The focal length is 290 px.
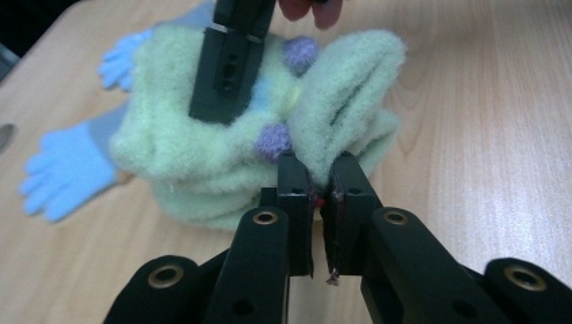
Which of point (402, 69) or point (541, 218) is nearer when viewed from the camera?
point (541, 218)

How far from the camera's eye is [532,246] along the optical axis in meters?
0.12

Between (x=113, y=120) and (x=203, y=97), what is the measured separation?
146 millimetres

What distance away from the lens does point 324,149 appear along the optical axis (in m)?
0.09

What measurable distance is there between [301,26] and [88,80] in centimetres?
23.1

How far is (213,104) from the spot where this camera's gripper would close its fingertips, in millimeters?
50

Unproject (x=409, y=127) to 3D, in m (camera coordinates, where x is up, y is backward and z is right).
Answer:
(0.020, -0.165, 0.070)

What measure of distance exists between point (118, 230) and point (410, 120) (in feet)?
0.64

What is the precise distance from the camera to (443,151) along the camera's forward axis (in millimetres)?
152

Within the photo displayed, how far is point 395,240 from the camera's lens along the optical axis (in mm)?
64

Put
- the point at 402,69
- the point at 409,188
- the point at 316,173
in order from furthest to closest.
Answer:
1. the point at 402,69
2. the point at 409,188
3. the point at 316,173

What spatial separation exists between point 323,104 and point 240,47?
0.03 meters

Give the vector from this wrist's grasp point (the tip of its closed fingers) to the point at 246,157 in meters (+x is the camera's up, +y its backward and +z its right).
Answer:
(0.010, -0.006, -0.026)

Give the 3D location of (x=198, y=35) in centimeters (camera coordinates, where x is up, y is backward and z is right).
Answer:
(5.2, -11.9, -3.6)

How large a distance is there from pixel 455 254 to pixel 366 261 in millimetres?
72

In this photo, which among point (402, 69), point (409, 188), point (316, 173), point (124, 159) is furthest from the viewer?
point (402, 69)

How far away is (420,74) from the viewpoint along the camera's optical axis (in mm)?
182

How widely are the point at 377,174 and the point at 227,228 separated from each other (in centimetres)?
8.5

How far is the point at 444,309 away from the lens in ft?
0.15

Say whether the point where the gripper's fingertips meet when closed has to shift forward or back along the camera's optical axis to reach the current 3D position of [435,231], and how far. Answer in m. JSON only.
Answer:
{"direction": "forward", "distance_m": 0.021}

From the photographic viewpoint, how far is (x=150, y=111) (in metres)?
0.12

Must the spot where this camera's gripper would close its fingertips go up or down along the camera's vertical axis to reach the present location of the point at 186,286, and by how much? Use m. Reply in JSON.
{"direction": "down", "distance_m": 0.016}

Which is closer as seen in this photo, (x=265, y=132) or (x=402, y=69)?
(x=265, y=132)

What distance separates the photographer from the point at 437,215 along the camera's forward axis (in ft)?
0.45

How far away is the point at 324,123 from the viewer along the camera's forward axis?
0.295 feet

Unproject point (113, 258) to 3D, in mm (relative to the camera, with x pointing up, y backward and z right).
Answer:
(-59, -180, -106)
